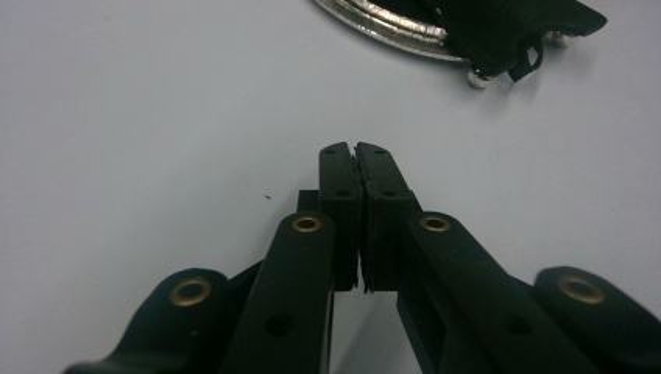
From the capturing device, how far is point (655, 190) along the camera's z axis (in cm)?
12.8

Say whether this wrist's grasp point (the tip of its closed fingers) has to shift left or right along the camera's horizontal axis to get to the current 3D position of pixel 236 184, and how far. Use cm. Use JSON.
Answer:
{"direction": "left", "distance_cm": 4.0}

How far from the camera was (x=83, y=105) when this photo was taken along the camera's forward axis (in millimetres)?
141

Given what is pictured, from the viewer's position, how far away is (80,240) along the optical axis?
4.42 inches

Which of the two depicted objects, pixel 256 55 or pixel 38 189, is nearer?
pixel 38 189

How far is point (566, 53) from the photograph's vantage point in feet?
0.544

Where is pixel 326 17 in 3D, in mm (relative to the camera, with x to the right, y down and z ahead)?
(-2, -88, 174)

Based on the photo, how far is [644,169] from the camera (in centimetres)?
13.3

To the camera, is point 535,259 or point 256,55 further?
point 256,55

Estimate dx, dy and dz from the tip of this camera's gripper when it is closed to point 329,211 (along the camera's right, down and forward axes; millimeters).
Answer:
(-5, 10, -29)

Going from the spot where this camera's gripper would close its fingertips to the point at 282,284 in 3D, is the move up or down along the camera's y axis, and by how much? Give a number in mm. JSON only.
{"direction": "down", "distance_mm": 21}

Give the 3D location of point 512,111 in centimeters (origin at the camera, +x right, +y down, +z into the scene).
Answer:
(7.9, -3.3, 14.7)

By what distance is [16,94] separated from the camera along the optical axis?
0.143 meters

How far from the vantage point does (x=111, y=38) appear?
16.2 centimetres

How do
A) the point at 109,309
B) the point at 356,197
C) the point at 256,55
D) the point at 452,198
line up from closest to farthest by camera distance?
the point at 356,197, the point at 109,309, the point at 452,198, the point at 256,55

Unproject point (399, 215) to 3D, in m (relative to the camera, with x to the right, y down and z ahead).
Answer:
(0.016, 0.007, 0.079)

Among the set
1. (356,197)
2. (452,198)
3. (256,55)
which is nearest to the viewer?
(356,197)

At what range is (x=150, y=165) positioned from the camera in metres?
0.128

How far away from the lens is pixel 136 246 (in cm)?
11.2

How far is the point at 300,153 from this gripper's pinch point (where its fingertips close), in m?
0.031

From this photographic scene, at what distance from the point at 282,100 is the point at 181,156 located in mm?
48

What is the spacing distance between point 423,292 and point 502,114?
4.24 inches

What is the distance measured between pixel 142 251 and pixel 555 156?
15.8 centimetres

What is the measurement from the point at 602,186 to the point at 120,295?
17.4 centimetres

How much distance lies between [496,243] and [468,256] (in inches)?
2.37
